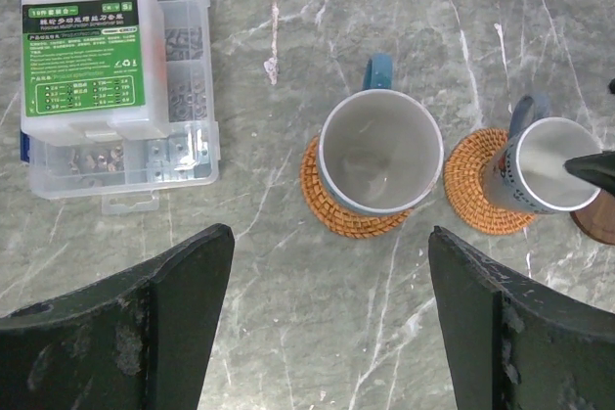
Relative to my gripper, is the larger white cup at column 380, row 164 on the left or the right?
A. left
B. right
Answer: B. right
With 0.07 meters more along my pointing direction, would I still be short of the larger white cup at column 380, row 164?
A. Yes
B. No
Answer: A. Yes
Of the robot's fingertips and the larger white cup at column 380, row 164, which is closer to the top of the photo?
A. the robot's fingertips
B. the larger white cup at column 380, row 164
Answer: B. the larger white cup at column 380, row 164
